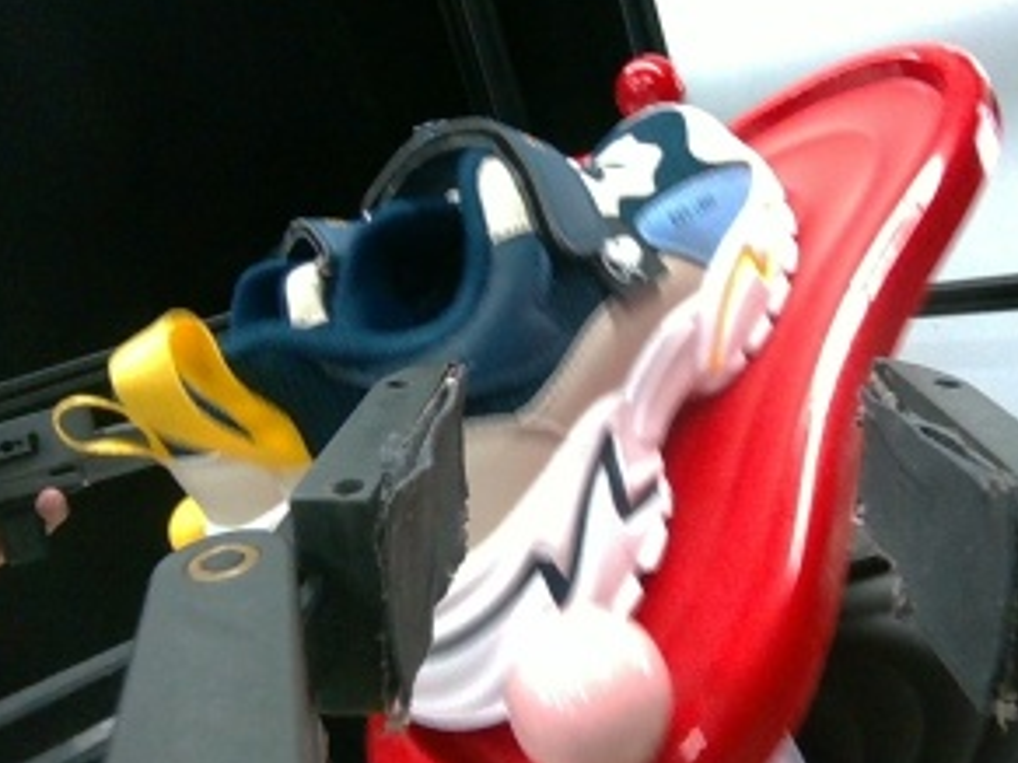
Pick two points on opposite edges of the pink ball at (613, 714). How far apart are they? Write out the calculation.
Actual span ≈ 2.9 cm
Opposite edges: (529, 658), (660, 745)
Span in pixels = √((660 − 529)² + (745 − 658)²) = 157 px
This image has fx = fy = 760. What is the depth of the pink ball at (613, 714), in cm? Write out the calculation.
Depth = focal length × actual span ÷ span in pixels = 760 × 2.9 ÷ 157 = 14.0 cm
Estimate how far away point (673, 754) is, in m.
0.14
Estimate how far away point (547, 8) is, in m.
1.54
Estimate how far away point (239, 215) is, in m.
1.20
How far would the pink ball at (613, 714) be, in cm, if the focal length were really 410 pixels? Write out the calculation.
Depth = focal length × actual span ÷ span in pixels = 410 × 2.9 ÷ 157 = 7.6 cm
